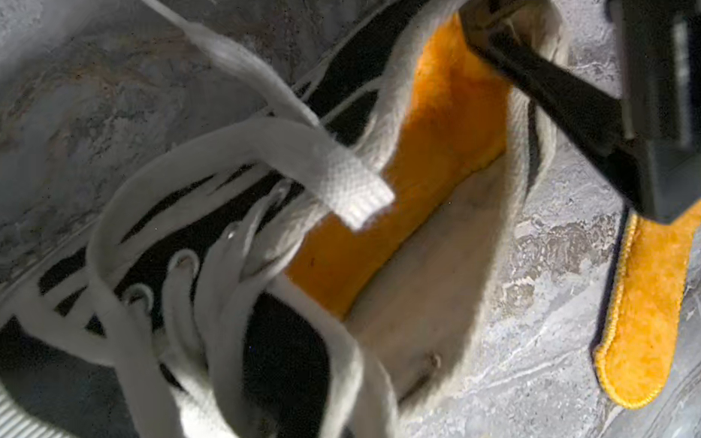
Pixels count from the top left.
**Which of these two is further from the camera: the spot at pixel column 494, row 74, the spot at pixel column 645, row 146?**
the spot at pixel column 494, row 74

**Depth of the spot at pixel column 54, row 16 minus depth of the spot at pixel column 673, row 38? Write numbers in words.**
four centimetres

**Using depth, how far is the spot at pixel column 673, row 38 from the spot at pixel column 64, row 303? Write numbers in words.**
sixteen centimetres

